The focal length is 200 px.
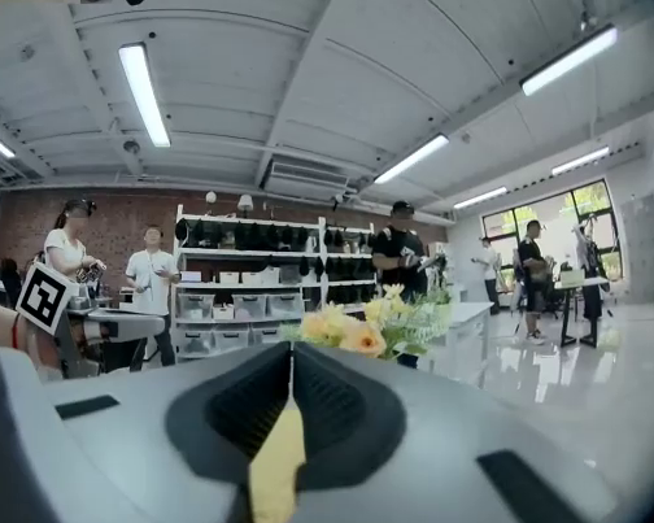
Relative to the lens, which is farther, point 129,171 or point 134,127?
point 129,171

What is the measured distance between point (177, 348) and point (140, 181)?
2.728 m

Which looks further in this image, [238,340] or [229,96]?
[238,340]

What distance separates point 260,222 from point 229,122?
1.374 meters

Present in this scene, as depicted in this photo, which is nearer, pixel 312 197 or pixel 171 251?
pixel 171 251

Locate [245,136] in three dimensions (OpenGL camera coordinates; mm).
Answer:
(-1057, 1686, -2183)

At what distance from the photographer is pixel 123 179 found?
2013 millimetres

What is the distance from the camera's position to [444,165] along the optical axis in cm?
316.7

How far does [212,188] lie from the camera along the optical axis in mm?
2734

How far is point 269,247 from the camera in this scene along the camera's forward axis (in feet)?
8.707

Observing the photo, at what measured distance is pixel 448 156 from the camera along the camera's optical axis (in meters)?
2.881

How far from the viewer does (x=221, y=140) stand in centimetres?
196.3

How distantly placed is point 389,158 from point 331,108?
1483mm

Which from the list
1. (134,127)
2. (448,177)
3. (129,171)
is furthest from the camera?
(448,177)

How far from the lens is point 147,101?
91.7 cm

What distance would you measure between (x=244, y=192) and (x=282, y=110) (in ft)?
5.683

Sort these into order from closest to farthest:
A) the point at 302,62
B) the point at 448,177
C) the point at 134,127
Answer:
the point at 302,62, the point at 134,127, the point at 448,177

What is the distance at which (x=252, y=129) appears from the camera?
6.744 feet

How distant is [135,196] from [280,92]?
2829mm

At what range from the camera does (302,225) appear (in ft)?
9.341

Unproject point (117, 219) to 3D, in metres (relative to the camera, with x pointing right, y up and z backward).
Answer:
(-3.307, 0.607, -2.023)

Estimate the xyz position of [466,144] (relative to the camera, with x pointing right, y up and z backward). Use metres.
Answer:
(2.273, 1.767, -2.521)

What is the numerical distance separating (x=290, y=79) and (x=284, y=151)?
105.3cm
